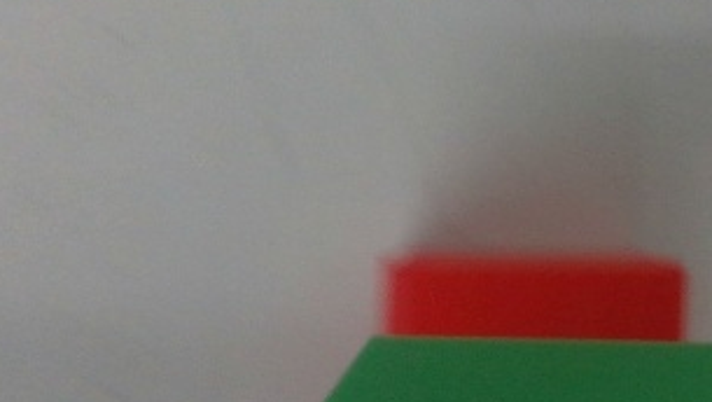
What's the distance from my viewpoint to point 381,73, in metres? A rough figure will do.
0.22
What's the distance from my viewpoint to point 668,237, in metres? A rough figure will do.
0.21
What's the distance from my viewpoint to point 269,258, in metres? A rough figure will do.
0.22
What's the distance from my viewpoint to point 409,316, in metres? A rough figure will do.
0.19
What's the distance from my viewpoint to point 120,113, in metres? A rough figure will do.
0.22
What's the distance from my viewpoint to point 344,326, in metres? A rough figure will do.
0.22
